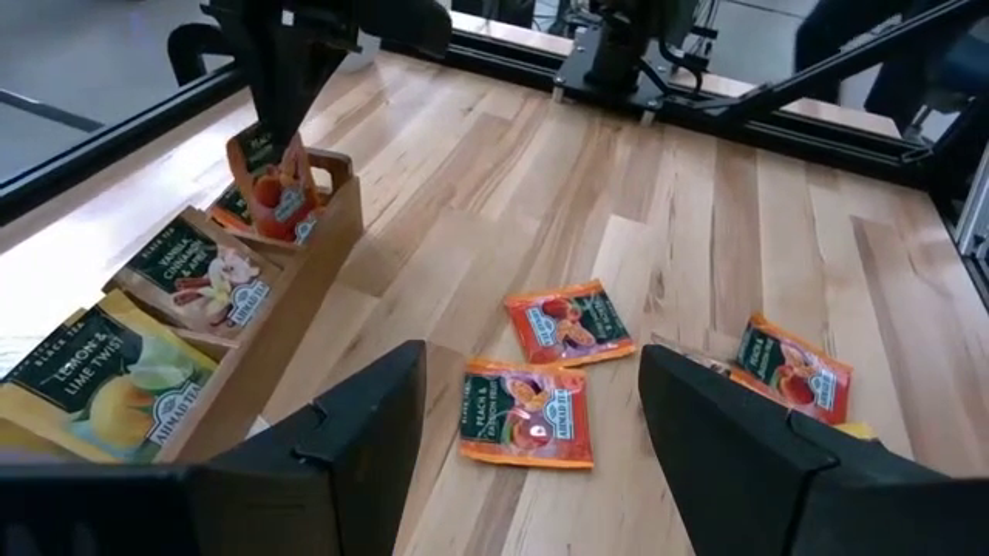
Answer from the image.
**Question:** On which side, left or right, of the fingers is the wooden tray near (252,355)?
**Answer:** left

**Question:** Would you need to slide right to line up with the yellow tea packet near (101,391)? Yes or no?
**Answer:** No

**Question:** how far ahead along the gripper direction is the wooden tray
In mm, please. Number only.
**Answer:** 133

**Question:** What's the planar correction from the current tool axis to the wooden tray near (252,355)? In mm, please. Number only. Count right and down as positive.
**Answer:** -138, 69

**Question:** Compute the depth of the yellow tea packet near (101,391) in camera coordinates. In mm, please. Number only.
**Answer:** 216

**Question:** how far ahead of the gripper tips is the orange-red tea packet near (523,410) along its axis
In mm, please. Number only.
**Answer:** 151

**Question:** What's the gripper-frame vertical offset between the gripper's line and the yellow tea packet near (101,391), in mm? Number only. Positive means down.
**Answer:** 63

